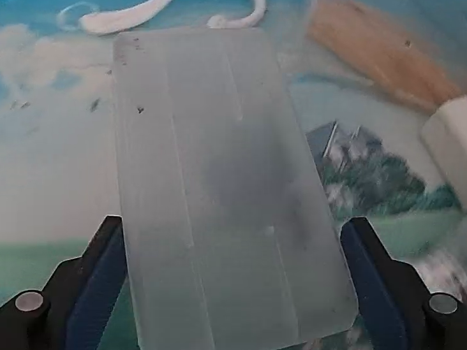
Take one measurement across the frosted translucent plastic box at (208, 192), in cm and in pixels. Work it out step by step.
True size ≈ 6.0 cm
Opposite edges: (120, 207), (319, 175)
Size in pixels = sqrt((319 - 120)^2 + (207 - 175)^2) = 202 px
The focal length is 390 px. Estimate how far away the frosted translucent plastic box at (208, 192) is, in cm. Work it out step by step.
Distance = focal length * true size / size in pixels = 390 * 6.0 / 202 = 11.6 cm
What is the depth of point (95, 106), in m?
0.150
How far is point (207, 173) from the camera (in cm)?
11.4
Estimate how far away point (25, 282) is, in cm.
10.8
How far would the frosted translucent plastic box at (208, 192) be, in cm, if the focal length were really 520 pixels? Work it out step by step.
Distance = focal length * true size / size in pixels = 520 * 6.0 / 202 = 15.4 cm
